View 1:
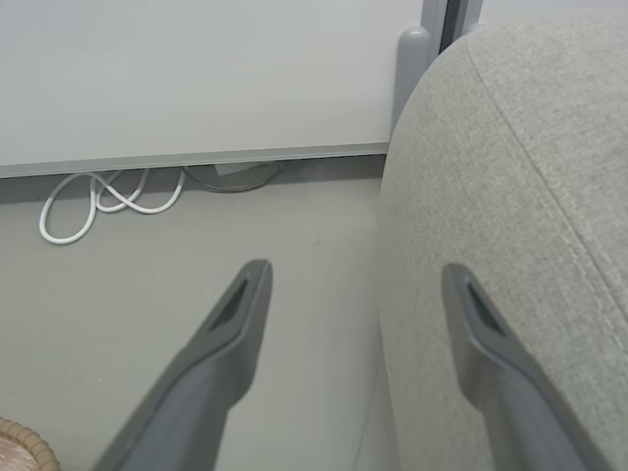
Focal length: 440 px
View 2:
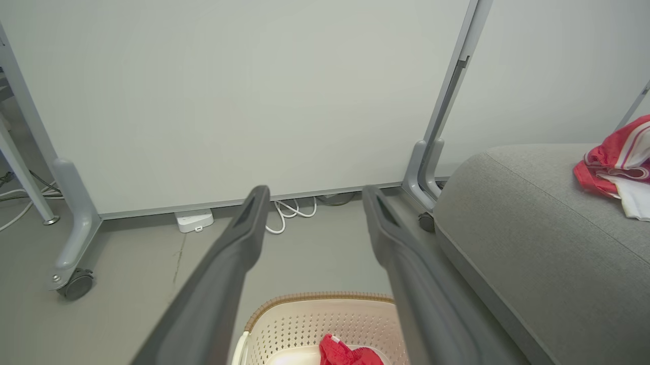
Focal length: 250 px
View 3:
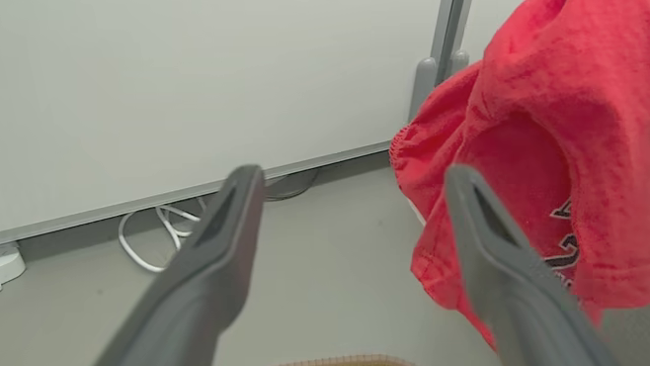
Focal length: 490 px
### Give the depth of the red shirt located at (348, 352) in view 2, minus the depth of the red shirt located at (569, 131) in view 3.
10.8 inches

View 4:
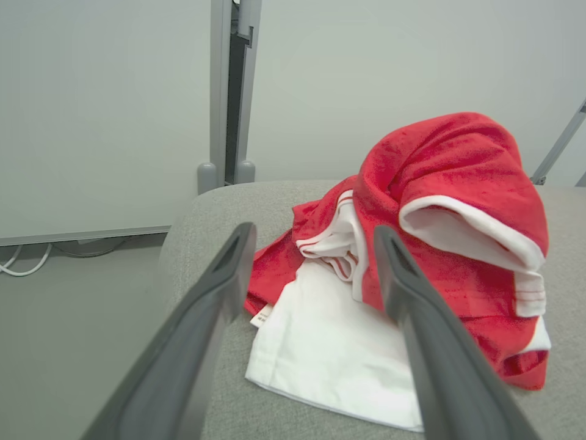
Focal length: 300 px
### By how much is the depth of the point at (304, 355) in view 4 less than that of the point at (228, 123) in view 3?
21.3 inches

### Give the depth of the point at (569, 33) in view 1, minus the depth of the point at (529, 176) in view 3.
1.4 inches

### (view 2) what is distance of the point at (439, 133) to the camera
32.5 inches

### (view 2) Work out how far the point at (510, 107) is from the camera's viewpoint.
33.6 inches

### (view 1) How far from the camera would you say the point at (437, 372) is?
7.5 inches

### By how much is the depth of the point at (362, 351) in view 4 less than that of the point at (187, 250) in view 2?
18.4 inches

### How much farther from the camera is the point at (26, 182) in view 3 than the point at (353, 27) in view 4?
4.2 inches

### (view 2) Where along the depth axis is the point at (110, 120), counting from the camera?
20.3 inches

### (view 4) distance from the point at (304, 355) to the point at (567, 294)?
11.1 inches

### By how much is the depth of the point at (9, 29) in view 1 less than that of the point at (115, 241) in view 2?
5.9 inches

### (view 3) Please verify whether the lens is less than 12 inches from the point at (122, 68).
no

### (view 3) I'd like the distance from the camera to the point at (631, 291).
6.3 inches

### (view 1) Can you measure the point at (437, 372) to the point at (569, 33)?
7.8 inches

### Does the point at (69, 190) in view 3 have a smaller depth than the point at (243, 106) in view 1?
no

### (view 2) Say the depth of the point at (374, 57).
24.1 inches

